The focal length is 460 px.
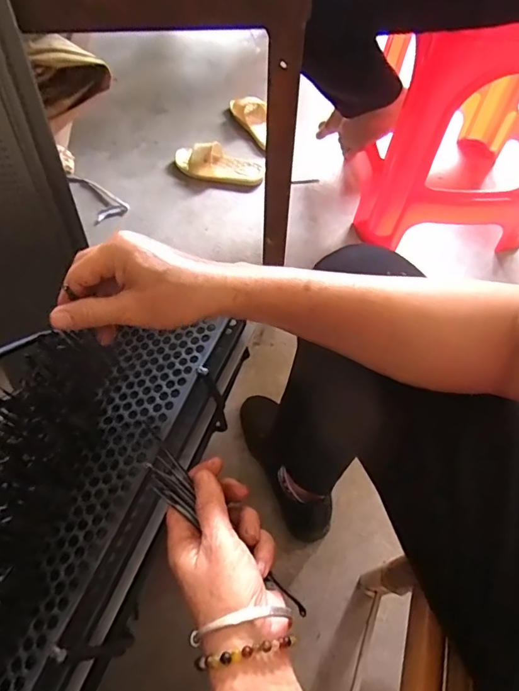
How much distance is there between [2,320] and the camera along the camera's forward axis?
2.054ft

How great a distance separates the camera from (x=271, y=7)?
46.8 cm

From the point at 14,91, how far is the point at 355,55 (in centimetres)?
53.0

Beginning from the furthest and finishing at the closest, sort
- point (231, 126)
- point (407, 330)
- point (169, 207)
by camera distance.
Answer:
1. point (231, 126)
2. point (169, 207)
3. point (407, 330)

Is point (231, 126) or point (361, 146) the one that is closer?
point (361, 146)

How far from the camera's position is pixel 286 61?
0.520 meters

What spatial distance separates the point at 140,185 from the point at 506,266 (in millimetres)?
901

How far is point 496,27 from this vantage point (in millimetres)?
682

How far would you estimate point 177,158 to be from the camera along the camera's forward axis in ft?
3.910

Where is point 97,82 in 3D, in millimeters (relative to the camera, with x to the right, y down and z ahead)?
(-369, -601, 1044)

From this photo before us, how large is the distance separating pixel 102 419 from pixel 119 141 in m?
1.106

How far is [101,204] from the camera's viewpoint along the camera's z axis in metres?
1.129

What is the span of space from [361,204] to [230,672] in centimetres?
100.1

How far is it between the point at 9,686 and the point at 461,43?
1.012 meters

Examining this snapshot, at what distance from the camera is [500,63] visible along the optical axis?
0.750m

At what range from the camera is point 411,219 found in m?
1.001

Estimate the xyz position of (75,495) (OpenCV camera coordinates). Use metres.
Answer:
(-0.143, 0.116, 0.354)

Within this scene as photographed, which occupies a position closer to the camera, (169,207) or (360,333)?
(360,333)

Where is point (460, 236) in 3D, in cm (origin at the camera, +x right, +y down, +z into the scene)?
(46.3, -25.1, 105.5)

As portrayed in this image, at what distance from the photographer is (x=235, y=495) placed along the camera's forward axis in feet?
1.098

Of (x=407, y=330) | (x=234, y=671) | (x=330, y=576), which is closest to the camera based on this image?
(x=234, y=671)

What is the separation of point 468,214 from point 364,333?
78.4 centimetres

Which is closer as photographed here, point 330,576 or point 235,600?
point 235,600
